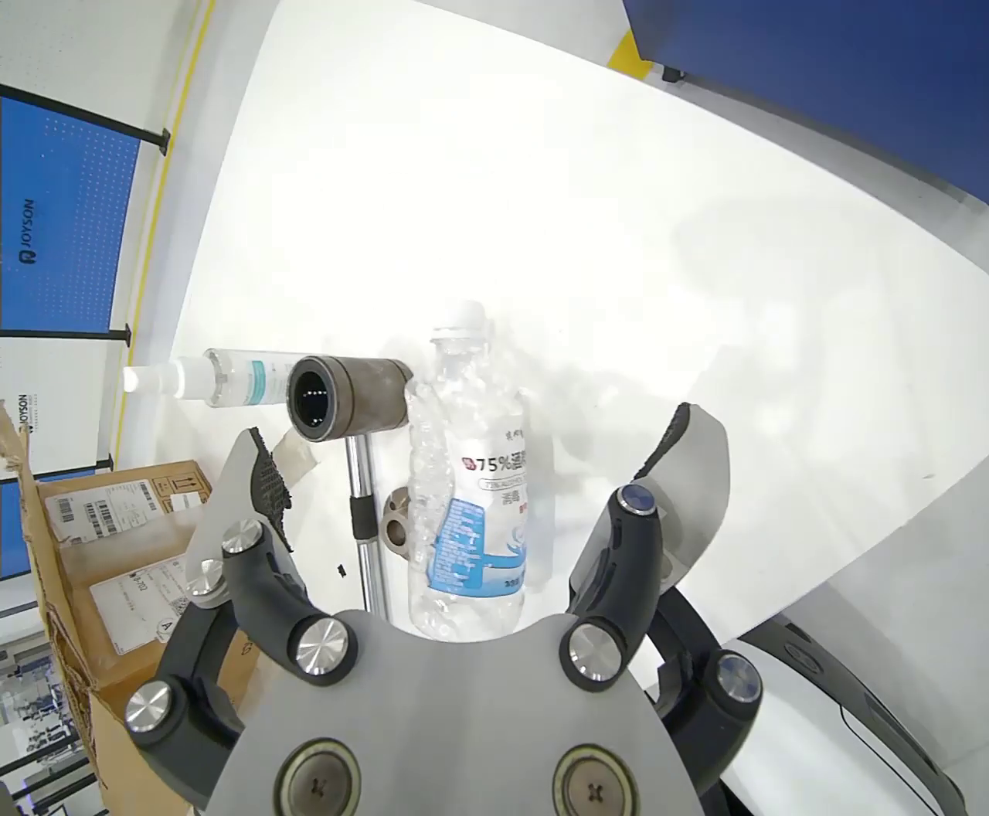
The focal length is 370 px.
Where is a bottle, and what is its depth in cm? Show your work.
Position in the image: (225, 378)
Opposite edges: (214, 348), (214, 406)
Apparent span = 406 - 348 = 58 px
Real span ~ 3.6 cm
Depth = focal length * real span / apparent span = 370 * 3.6 / 58 = 23.0 cm
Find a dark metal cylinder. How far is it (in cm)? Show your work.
Position in the image: (338, 398)
Opposite edges: (349, 358), (349, 435)
Apparent span = 435 - 358 = 77 px
Real span ~ 4.6 cm
Depth = focal length * real span / apparent span = 370 * 4.6 / 77 = 22.1 cm
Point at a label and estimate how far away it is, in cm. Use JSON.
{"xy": [90, 514], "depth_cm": 37.2}
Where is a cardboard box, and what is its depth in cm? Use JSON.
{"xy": [101, 678], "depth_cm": 26.1}
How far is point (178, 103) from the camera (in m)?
1.964
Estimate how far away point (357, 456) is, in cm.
28.8
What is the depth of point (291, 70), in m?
0.328
